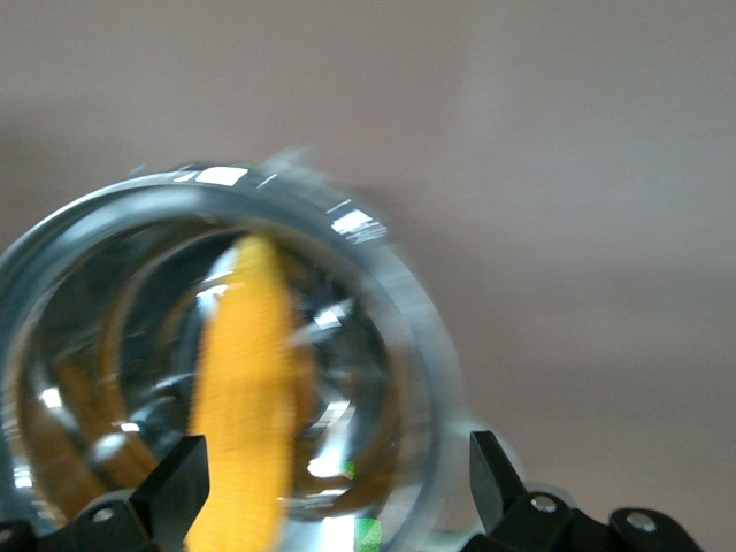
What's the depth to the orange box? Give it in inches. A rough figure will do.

I can't tell, because I don't see any orange box.

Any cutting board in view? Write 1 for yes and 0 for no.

0

Find the corn. Give the pixel, then the depth in inches.

[242, 380], 9 inches

What's the straight distance from point [605, 29] over to point [183, 473]? Give it in inches. A rough figure will do.

Around 14 inches.

